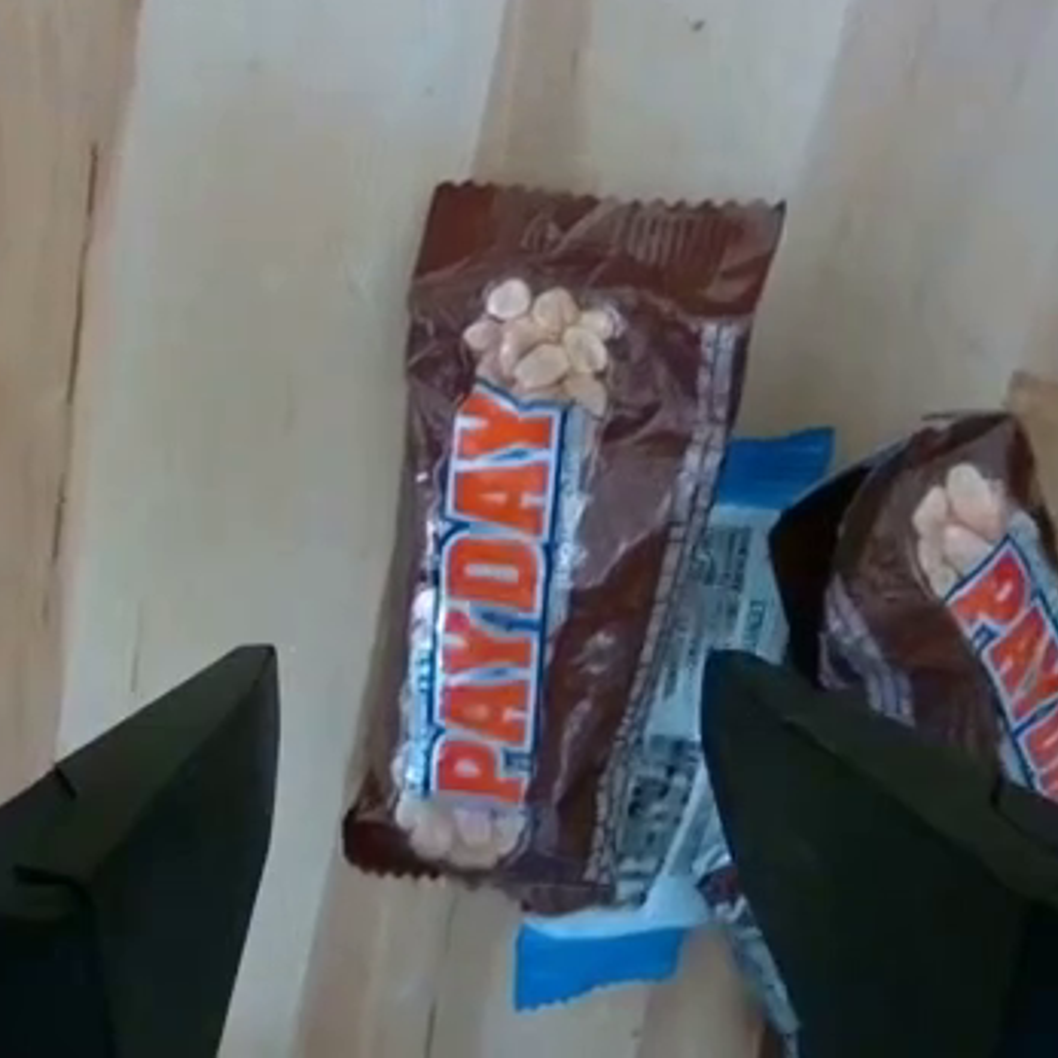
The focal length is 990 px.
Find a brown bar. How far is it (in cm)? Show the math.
Pixel: (559, 541)
Opposite edges: (473, 883), (606, 200)
Span in the image = √((606 − 473)² + (883 − 200)²) = 696 px
True span ≈ 9.7 cm
Distance from the camera = focal length × true span / span in the image = 990 × 9.7 / 696 = 13.8 cm
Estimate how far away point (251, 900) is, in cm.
9.4
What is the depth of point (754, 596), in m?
0.138
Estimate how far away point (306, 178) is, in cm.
12.6
